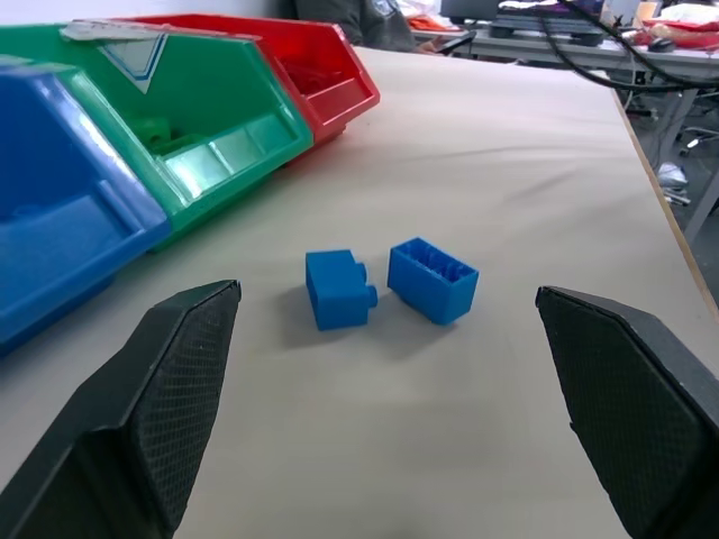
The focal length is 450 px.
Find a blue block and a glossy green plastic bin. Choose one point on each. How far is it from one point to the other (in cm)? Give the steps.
Blue block: pixel (435, 283), depth ≈ 16.5 cm
Glossy green plastic bin: pixel (185, 126), depth ≈ 28.6 cm
Gap in the image plane ≈ 17.2 cm
Depth gap = 28.6 - 16.5 = 12.1 cm
Straight-line distance = √(gap in the image plane² + depth gap²) = √(17.2² + 12.1²) = 21.0 cm
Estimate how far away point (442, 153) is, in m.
0.340
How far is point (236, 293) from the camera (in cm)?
9.9
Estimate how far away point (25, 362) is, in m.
0.149
